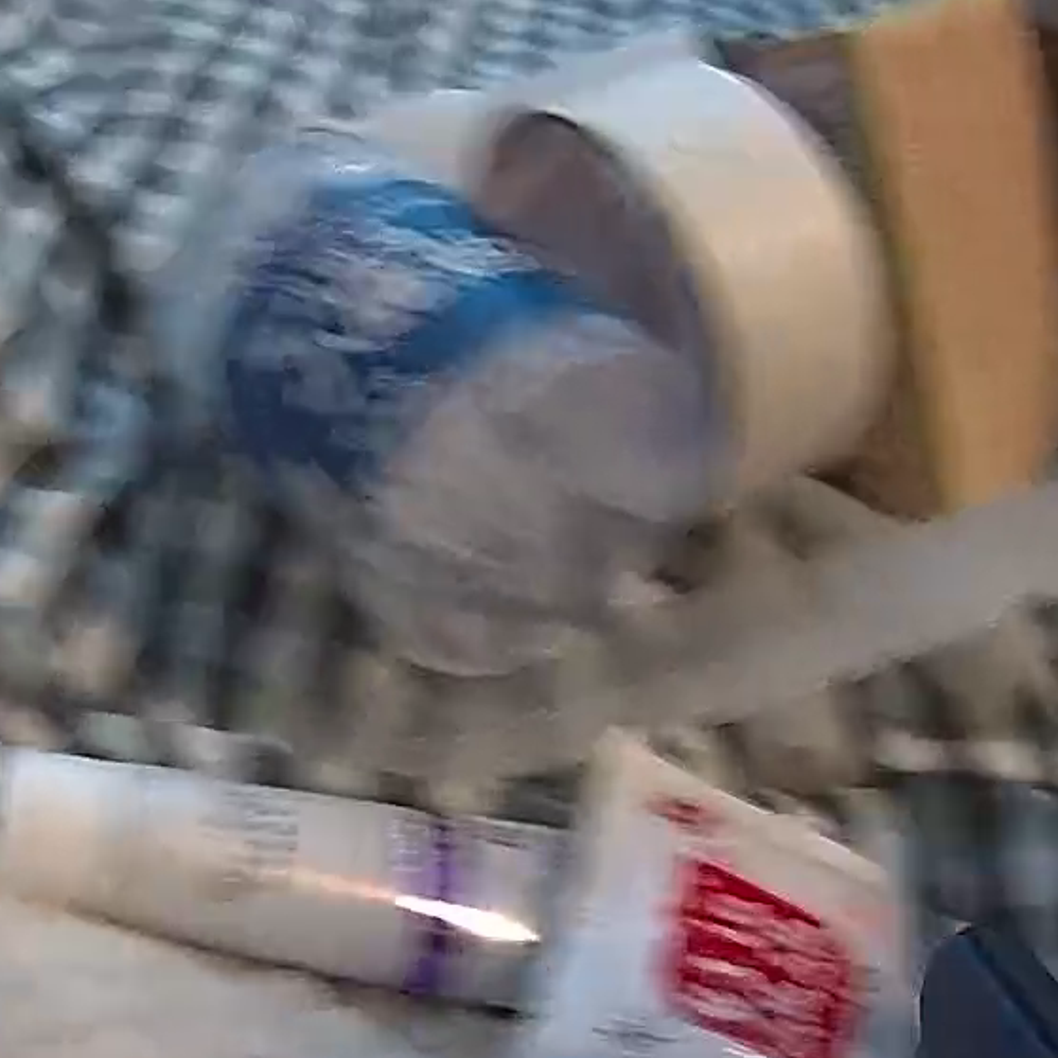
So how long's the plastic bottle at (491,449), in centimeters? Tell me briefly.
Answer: around 9.2 cm
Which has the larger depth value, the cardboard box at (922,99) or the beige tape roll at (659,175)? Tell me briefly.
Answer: It would be the cardboard box.
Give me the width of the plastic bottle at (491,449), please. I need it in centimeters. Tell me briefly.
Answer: About 5.0 cm across.
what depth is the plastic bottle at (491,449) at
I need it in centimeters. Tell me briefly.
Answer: It's 15.5 cm away.
